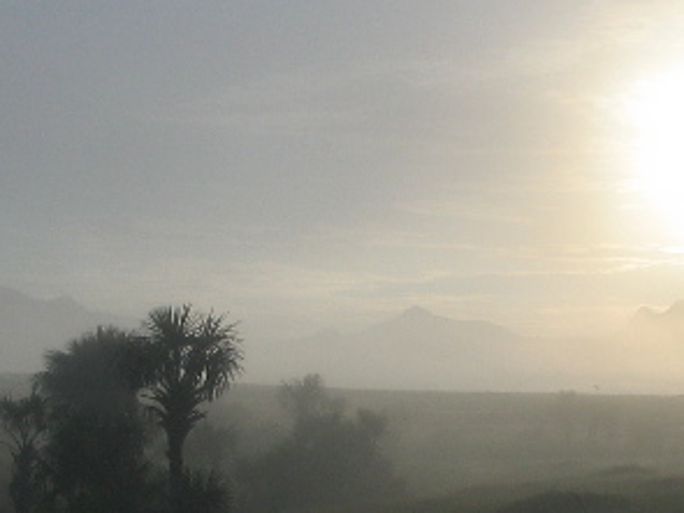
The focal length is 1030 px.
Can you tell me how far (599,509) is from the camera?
42836 millimetres

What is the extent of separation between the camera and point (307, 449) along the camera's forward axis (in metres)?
73.0

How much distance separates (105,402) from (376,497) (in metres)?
22.0

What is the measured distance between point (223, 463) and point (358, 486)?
11.5 metres

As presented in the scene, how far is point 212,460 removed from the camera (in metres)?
74.4

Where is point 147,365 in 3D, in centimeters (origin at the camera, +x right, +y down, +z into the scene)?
(-697, 403, 3869)

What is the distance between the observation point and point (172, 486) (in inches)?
1554

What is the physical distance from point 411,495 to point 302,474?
7.88m

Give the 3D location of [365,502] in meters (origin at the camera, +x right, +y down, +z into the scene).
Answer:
(1.52, 16.26, 67.66)

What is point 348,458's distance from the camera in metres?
74.4

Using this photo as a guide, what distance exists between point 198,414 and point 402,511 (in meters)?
19.9

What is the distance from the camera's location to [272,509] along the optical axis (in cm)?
6851

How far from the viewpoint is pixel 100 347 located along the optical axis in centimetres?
6009

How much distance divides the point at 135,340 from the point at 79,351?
76.2 ft

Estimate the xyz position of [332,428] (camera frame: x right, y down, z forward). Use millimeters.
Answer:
(-641, 12682, 76073)

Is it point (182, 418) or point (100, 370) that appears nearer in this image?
point (182, 418)

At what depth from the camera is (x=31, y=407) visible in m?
48.8

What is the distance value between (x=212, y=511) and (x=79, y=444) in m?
5.93

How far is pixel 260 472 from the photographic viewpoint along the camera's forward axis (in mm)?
70112
